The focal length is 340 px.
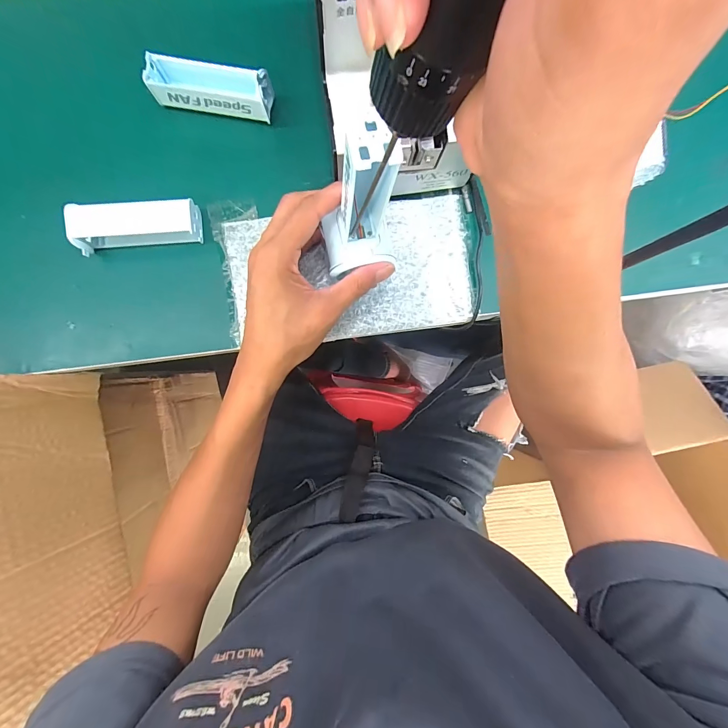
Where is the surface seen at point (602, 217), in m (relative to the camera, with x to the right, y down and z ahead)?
(0.077, -0.047, 0.110)

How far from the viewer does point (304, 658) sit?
0.23 meters

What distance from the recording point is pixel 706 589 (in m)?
0.18

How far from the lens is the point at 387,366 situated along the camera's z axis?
0.88 metres

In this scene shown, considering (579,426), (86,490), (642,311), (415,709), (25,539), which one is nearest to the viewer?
(415,709)

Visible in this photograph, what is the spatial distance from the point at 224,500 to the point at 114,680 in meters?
0.13

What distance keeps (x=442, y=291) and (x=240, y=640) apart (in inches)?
12.87

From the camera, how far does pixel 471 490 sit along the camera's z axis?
0.51 meters

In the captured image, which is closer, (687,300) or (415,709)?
(415,709)

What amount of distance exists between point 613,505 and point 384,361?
0.67m

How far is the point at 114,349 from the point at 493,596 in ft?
1.27

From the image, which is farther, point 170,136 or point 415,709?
point 170,136

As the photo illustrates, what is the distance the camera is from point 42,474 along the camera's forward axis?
306 millimetres

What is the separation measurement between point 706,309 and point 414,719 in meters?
0.87

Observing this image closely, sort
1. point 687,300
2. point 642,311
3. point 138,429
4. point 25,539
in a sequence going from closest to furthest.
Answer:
1. point 25,539
2. point 138,429
3. point 687,300
4. point 642,311

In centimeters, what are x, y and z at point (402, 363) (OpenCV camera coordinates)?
(10.6, -0.1, 94.3)

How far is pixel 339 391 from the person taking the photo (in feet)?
2.12

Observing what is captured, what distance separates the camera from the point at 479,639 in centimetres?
22.5

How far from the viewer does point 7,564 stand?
27.6 cm

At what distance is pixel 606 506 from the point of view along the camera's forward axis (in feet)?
0.70

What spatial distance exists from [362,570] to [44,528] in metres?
0.28

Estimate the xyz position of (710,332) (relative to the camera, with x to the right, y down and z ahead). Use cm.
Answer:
(69.6, -6.4, 68.2)

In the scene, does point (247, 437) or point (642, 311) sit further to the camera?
point (642, 311)
